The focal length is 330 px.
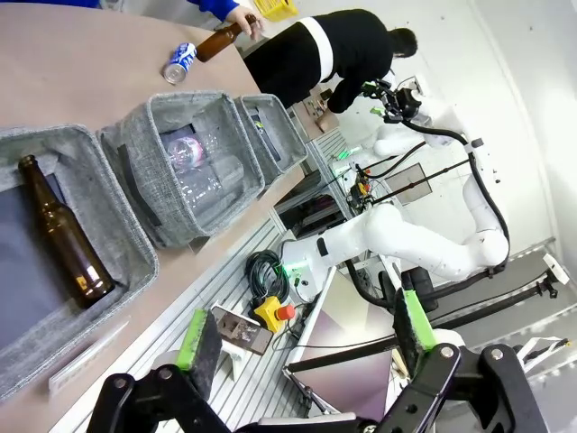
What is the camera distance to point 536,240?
3.045 metres

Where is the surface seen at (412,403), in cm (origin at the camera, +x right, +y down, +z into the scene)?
(3.3, 4.8, 7.3)

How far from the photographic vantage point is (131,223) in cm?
37.0

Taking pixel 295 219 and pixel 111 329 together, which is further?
pixel 295 219

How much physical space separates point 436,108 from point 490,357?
3.260ft

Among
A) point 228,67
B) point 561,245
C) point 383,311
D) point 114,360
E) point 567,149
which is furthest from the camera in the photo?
point 561,245

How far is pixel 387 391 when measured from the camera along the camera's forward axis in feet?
3.108

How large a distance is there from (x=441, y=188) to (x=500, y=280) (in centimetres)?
127.9

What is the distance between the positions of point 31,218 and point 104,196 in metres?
0.103

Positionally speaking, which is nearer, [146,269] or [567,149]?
[146,269]

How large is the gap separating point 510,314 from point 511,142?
1.763 metres

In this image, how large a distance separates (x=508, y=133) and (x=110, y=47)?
3498mm

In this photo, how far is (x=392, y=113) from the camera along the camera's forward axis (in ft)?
3.009

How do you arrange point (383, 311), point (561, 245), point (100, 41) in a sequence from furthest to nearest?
1. point (561, 245)
2. point (383, 311)
3. point (100, 41)

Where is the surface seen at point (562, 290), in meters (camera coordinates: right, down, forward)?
(2.803, 0.709, 2.450)

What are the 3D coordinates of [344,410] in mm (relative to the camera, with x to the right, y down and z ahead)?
(152, 518, 783)

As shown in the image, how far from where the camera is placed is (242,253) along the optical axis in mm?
901

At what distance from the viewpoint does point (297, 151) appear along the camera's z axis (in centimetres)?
101.6

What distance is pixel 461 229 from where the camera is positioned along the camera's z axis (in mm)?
3325

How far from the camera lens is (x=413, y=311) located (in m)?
0.119

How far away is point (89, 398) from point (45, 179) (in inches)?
13.33

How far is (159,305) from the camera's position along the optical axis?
44.2 centimetres

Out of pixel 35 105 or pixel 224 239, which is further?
pixel 224 239
